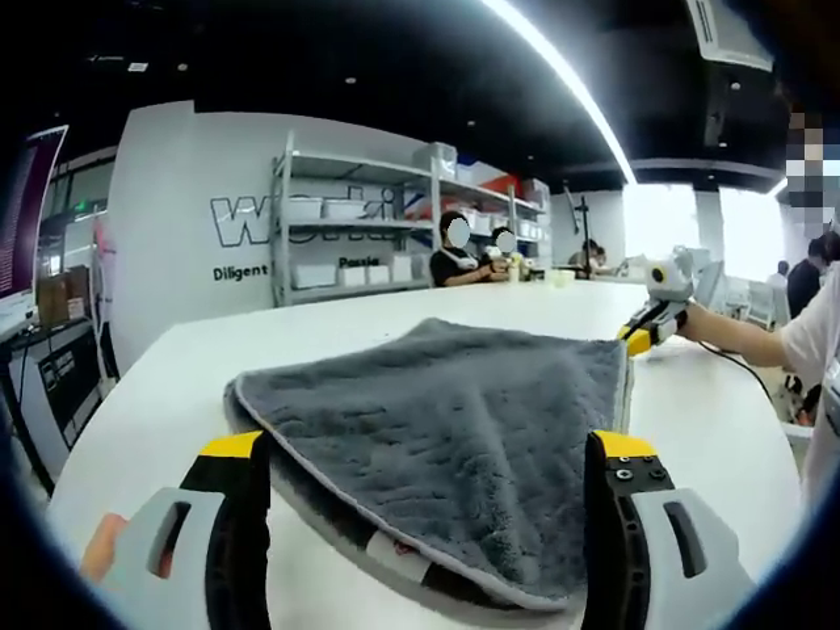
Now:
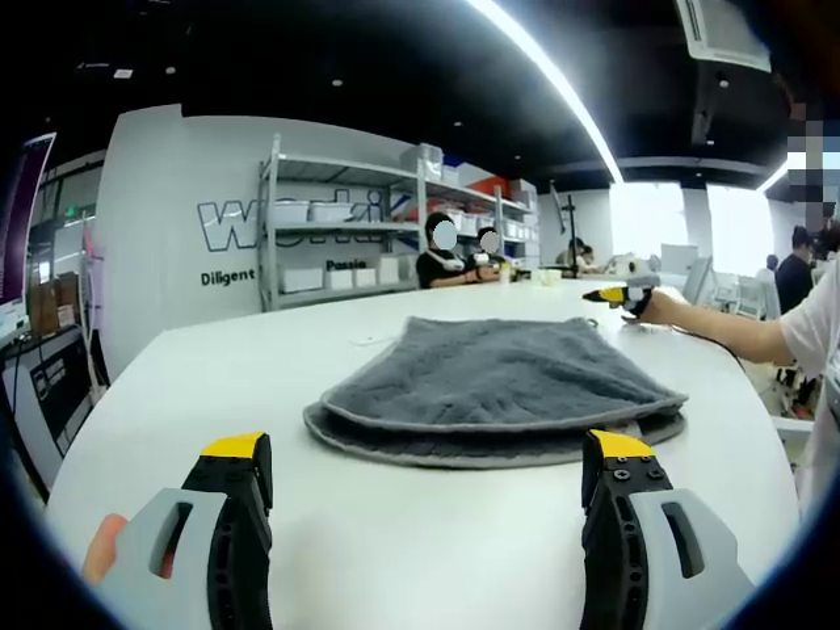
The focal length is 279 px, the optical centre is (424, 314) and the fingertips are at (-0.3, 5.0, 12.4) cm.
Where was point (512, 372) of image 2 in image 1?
[520, 374]
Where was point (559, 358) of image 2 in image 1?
[569, 363]
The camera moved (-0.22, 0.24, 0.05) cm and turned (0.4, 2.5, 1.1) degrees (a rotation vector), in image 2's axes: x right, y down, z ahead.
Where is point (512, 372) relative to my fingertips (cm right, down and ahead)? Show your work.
In image 1: (520, 374)
Lens distortion: small
Corrected for the turn = (520, 374) rotated by (-0.4, -2.5, -1.1) degrees = (508, 373)
Shift in x = 508 - 512 = -4 px, too small to triangulate
Depth by eye ~ 25.5 cm
Right of the camera ~ 8.5 cm
Down from the camera ~ 5.6 cm
From the fingertips = (right, down, depth) - fingertips = (8.5, 5.6, 25.5) - (-0.3, 5.0, 12.4) = (8.8, 0.6, 13.1) cm
Would the fingertips close on that exact spot? no
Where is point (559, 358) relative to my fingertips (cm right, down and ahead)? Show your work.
In image 1: (569, 363)
Lens distortion: too large to triangulate
Depth by eye ~ 26.8 cm
Right of the camera ~ 14.3 cm
Down from the camera ~ 4.7 cm
From the fingertips = (right, down, depth) - fingertips = (14.3, 4.7, 26.8) - (-0.3, 5.0, 12.4) = (14.6, -0.3, 14.4) cm
Would the fingertips close on that exact spot? no
